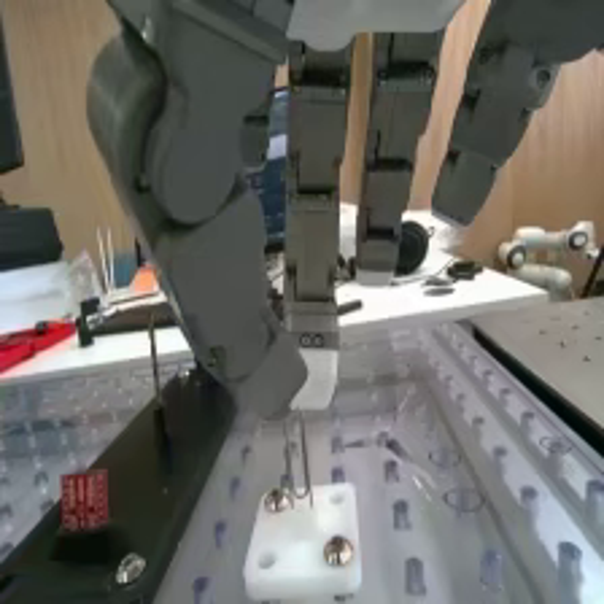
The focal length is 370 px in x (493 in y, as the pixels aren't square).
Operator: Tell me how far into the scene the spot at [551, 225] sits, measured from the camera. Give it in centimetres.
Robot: 259.5 cm
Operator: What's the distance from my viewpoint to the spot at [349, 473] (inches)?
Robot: 6.8 in
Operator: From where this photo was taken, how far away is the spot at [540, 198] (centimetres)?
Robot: 257.1 cm
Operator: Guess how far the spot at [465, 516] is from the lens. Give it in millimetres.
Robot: 139 mm
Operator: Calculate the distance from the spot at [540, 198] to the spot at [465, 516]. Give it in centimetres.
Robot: 296.6 cm
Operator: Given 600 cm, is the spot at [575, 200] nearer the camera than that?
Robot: Yep
